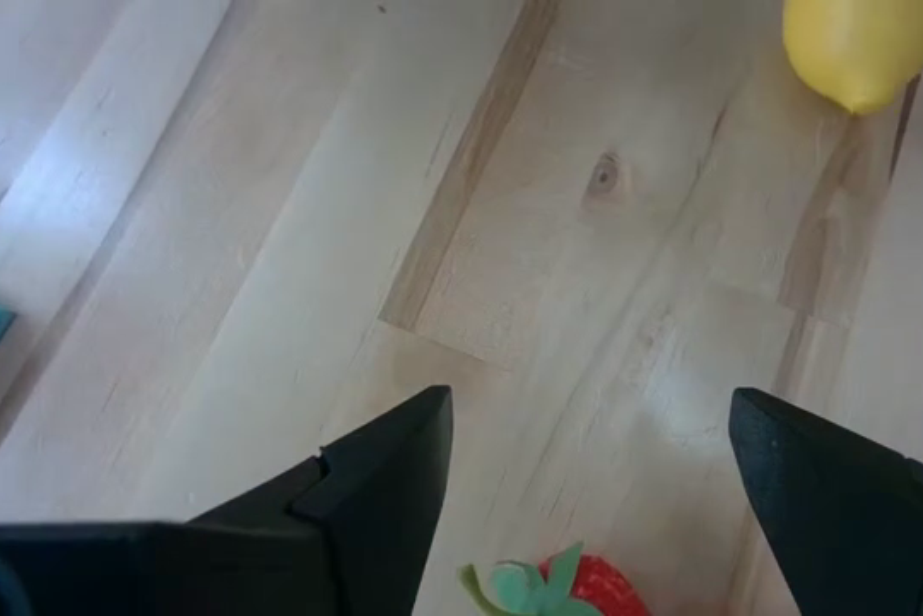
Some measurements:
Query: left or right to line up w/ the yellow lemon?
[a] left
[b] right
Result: b
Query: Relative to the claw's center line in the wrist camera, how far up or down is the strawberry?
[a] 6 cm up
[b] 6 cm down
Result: b
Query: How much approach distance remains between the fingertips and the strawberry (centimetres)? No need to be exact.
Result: 1 cm.
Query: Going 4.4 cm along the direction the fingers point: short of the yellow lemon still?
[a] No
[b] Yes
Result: b
